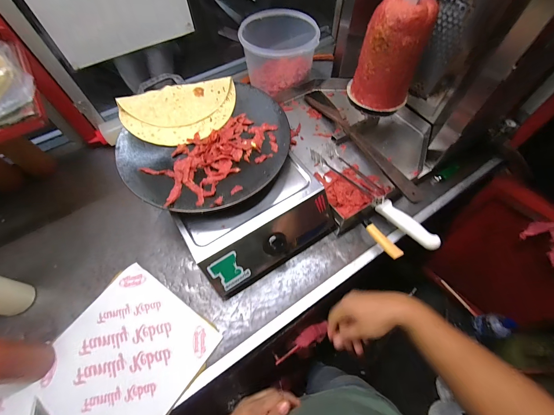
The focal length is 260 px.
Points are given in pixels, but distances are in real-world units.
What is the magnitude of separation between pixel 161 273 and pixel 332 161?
465 mm

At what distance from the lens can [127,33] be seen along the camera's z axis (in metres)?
0.636

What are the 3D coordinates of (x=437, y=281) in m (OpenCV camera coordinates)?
(0.730, 0.336, 1.178)

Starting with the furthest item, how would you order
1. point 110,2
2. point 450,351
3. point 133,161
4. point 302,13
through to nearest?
point 302,13 → point 110,2 → point 133,161 → point 450,351

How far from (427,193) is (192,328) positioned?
1.983 ft

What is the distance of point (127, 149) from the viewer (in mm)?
515

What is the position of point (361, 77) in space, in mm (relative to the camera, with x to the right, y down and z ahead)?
(181, -278, 549)

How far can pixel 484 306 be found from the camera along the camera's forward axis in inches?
41.41

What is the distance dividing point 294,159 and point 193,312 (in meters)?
0.369

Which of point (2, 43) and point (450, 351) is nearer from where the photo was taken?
point (450, 351)

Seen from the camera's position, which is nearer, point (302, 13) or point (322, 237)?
point (322, 237)

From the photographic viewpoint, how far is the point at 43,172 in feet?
2.370

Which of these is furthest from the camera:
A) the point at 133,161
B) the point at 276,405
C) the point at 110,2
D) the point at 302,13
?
the point at 302,13

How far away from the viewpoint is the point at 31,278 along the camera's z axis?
56.3 cm

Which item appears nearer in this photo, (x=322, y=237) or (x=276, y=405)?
(x=276, y=405)

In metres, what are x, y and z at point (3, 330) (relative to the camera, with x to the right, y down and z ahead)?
(-0.520, 0.233, 0.514)

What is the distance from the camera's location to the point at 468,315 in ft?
3.681

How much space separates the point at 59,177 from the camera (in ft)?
2.448

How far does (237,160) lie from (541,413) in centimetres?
56.1

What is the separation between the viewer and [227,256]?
0.471m

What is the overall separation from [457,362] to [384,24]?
54.6 centimetres

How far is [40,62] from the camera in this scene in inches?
22.43

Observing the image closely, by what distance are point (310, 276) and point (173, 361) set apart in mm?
294
